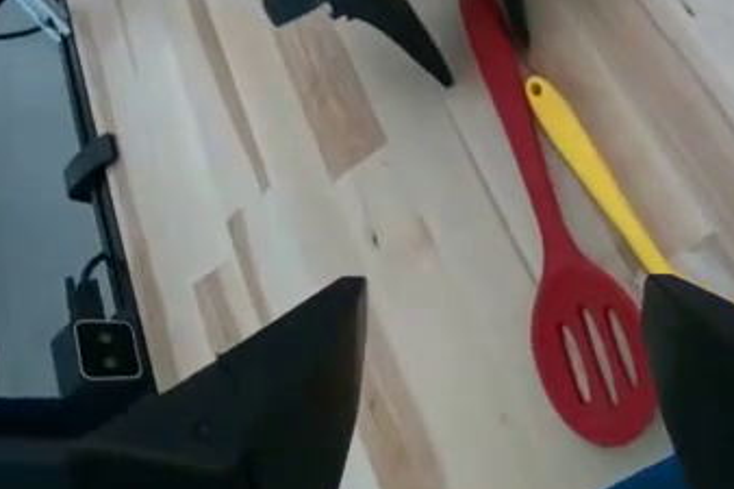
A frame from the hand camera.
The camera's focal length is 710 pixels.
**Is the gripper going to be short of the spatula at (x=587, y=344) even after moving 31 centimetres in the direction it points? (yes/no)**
No.

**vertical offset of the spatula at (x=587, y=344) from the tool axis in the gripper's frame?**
The gripper should go 0.136 metres down.

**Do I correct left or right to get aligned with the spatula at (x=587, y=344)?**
The answer is right.

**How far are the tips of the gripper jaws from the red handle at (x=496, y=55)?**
That's about 0.301 metres.

